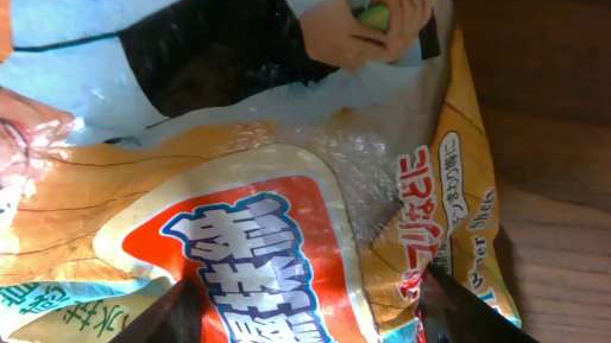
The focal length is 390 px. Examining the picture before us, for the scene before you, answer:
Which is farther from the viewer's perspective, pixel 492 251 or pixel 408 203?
pixel 492 251

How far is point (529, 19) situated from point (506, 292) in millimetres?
67

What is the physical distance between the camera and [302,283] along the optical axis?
78mm

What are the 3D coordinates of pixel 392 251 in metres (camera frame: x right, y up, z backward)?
(0.017, -0.015, -0.075)

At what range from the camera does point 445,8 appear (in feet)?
0.203

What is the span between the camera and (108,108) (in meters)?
0.060

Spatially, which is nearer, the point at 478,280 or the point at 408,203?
the point at 408,203

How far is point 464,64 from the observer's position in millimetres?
72

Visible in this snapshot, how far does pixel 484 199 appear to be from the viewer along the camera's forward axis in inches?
3.29

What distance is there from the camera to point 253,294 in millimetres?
81

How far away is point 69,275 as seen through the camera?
0.275 ft

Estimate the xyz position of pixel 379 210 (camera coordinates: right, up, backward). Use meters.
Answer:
(0.014, -0.007, -0.071)

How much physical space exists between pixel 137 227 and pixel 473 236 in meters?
0.072

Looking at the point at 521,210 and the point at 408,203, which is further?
the point at 521,210

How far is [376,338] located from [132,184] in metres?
0.060

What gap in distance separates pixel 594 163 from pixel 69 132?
11.3 cm

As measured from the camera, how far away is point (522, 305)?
112 millimetres

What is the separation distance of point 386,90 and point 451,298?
45mm

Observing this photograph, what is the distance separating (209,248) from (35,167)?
0.110ft

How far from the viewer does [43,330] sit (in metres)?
0.103

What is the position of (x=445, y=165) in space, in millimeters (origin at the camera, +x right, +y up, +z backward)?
(26, 1, -72)
